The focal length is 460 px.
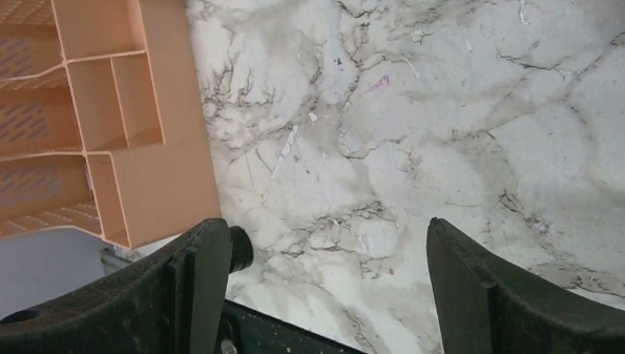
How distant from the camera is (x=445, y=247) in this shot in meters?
0.117

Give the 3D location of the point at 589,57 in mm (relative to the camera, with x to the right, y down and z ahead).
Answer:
(120, -52, 187)

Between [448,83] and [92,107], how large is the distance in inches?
12.76

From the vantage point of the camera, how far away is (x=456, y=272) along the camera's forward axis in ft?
0.347

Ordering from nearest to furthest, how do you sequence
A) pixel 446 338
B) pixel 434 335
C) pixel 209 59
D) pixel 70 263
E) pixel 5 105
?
pixel 446 338 → pixel 434 335 → pixel 209 59 → pixel 5 105 → pixel 70 263

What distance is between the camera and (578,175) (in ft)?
0.658

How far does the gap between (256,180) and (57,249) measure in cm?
48.4

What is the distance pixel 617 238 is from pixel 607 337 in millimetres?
184

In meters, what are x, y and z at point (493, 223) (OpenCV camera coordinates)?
(0.097, 0.025, 0.238)

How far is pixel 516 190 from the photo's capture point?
22.4cm

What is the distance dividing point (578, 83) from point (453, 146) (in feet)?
0.232

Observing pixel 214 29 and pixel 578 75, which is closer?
pixel 578 75

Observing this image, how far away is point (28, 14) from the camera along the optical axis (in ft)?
1.790

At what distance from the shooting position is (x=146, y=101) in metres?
0.415

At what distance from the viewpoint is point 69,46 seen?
0.407 m

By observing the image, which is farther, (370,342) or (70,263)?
(70,263)

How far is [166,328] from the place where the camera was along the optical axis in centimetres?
9.9

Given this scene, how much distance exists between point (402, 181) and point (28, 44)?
561 mm

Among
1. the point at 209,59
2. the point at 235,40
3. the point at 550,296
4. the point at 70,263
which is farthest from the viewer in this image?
the point at 70,263

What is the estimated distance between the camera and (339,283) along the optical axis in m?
0.340

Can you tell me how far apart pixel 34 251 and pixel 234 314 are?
40.1 cm

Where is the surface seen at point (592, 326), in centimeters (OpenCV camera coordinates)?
(3.8, 2.0, 5.9)

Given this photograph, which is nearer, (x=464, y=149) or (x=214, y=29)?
(x=464, y=149)
